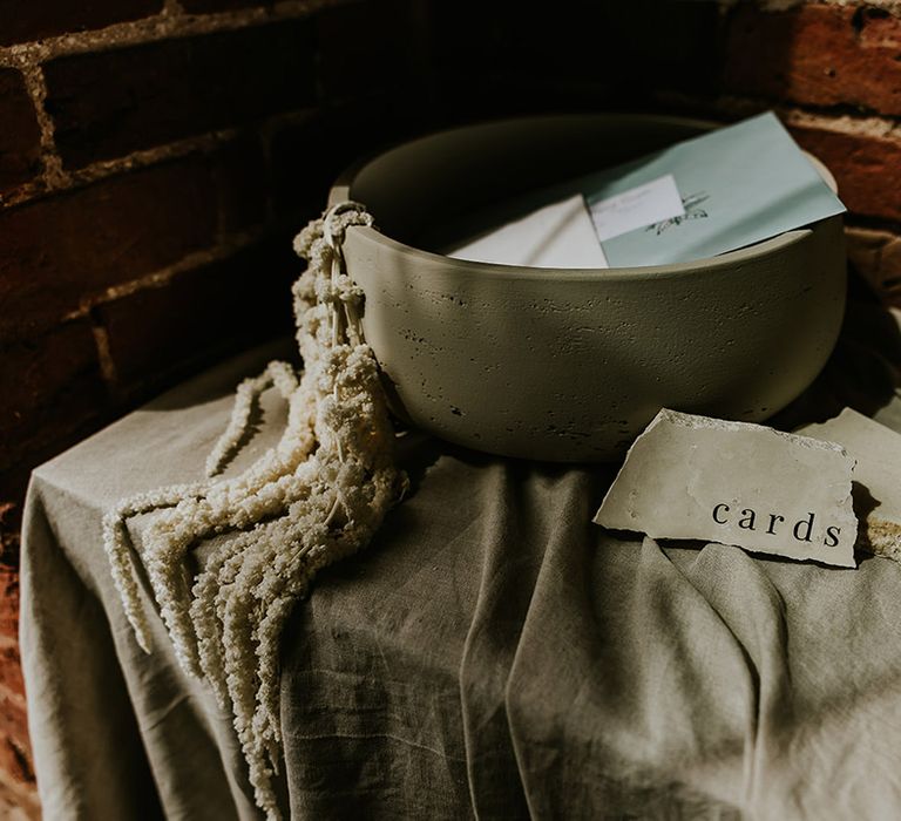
| the large ceramic bowl seen at (573, 319) vs the brick seen at (176, 88) bigger | large ceramic bowl |
| nearer item, the large ceramic bowl seen at (573, 319) vs the brick seen at (176, 88) | large ceramic bowl |
| width (the cream dried floral garland seen at (272, 508)) (metres) | 0.158 |
